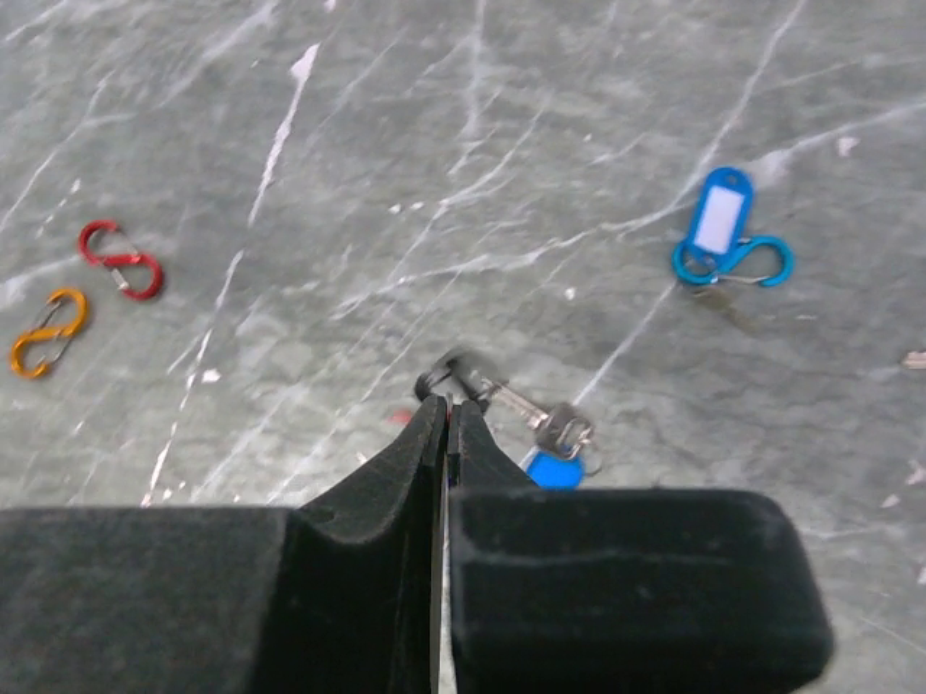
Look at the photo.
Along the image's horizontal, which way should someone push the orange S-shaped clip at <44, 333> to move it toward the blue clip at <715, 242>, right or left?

right

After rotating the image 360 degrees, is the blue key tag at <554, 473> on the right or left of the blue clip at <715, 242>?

left

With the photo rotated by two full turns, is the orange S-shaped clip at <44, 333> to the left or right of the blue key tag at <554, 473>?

left

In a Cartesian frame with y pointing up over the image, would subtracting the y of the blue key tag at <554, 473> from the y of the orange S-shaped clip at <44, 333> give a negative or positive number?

positive

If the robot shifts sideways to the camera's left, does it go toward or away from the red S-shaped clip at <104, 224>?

toward

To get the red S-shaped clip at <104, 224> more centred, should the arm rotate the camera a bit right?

no

